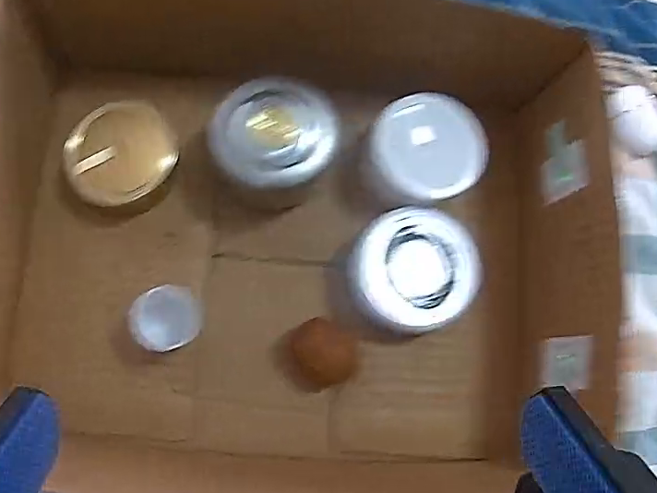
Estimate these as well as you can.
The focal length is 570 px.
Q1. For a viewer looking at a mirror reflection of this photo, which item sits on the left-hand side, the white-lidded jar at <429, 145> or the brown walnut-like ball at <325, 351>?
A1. The white-lidded jar.

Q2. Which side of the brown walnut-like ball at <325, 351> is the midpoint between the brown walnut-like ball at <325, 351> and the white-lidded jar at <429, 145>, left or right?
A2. Right.

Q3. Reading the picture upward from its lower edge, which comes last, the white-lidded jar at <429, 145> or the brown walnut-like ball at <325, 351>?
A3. The white-lidded jar.

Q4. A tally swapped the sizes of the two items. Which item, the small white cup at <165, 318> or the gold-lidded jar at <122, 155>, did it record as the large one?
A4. The small white cup.

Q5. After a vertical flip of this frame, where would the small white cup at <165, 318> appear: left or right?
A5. Left.

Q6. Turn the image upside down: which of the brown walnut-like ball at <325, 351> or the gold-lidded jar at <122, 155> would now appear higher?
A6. The brown walnut-like ball.

